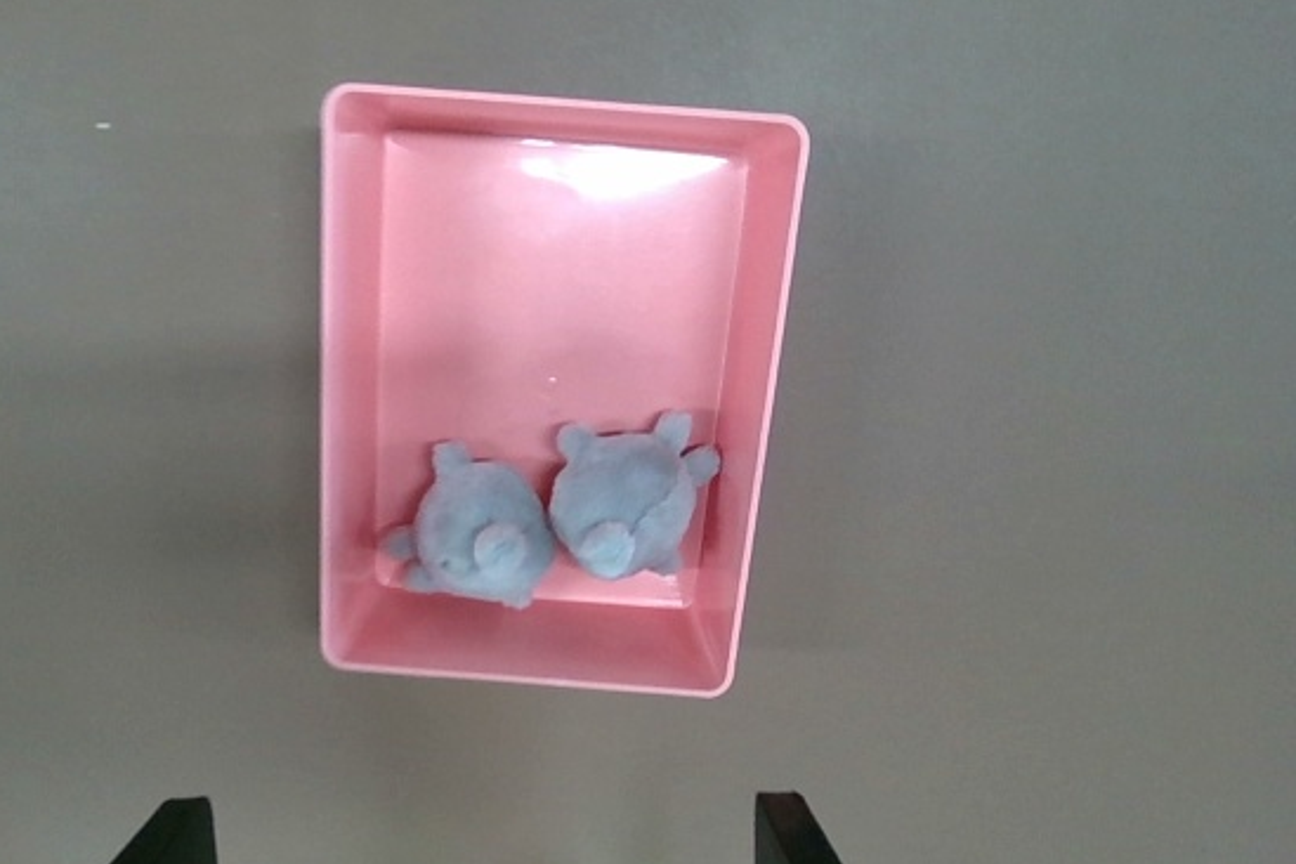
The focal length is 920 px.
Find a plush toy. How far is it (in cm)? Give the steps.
Pixel: (626, 487)
Opposite edges: (552, 503), (695, 491)
Size in pixels = sqrt((695 - 552)^2 + (503 - 491)^2) = 144 px
Physical size: about 8.7 cm
Depth = focal length * physical size / size in pixels = 920 * 8.7 / 144 = 55.6 cm
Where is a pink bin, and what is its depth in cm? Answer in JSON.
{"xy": [544, 263], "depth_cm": 56.0}
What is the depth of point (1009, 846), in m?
0.67
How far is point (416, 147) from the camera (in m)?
0.54
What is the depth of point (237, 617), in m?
0.63
